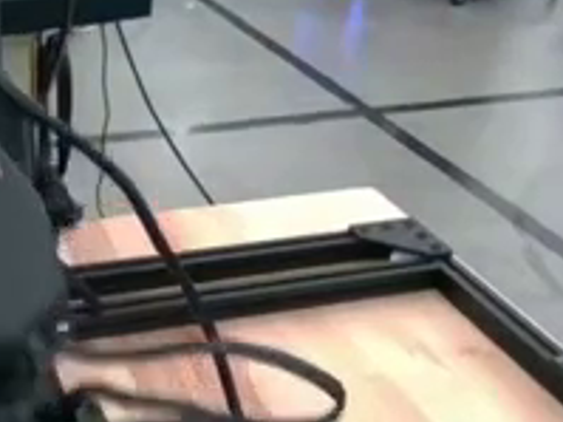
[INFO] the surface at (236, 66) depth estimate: 4.0 meters
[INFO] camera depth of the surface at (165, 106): 3.6 meters
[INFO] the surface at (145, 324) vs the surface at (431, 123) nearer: the surface at (145, 324)
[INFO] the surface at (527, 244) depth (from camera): 2.9 meters
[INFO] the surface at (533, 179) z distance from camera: 3.3 meters
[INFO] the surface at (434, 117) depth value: 3.7 meters
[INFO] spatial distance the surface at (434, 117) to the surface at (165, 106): 1.0 meters
